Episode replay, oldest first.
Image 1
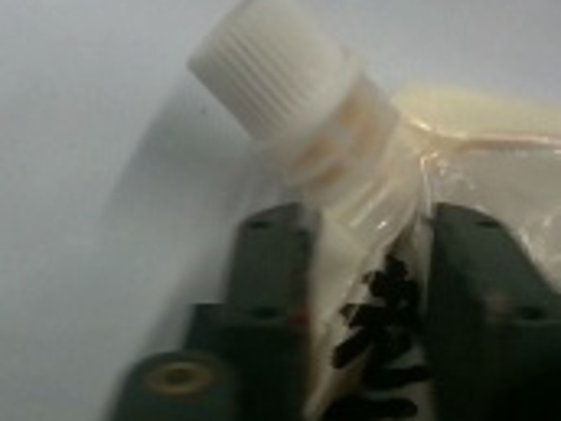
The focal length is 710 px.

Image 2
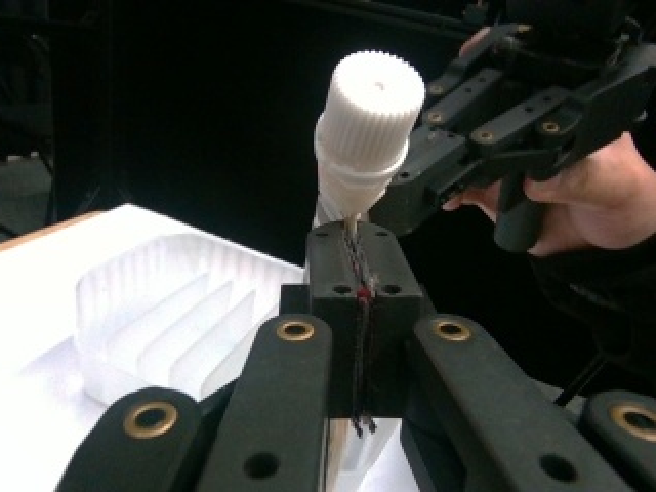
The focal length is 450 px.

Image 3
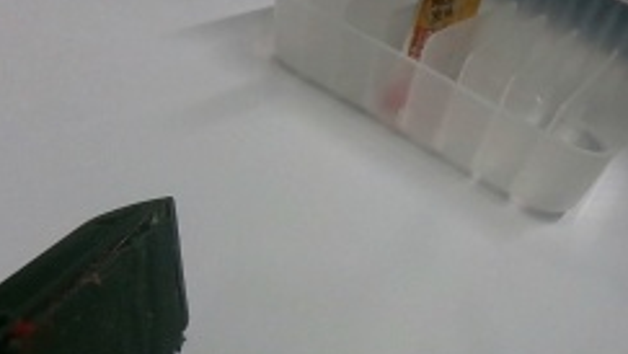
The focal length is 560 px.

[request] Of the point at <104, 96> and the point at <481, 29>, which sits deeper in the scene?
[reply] the point at <481, 29>
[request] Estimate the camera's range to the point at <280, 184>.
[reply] roughly 28.1 centimetres
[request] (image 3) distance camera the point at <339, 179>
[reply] roughly 29.2 centimetres
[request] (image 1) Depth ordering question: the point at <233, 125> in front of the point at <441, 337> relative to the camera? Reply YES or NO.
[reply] NO
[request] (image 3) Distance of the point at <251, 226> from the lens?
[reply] roughly 25.6 centimetres
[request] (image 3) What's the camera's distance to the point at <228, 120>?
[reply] roughly 31.5 centimetres
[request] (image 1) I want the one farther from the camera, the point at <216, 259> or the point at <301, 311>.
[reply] the point at <216, 259>
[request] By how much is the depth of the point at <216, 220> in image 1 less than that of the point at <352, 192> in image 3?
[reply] 17.1 centimetres
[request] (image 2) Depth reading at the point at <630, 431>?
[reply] roughly 5.3 centimetres
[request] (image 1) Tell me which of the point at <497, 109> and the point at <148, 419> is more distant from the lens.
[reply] the point at <497, 109>
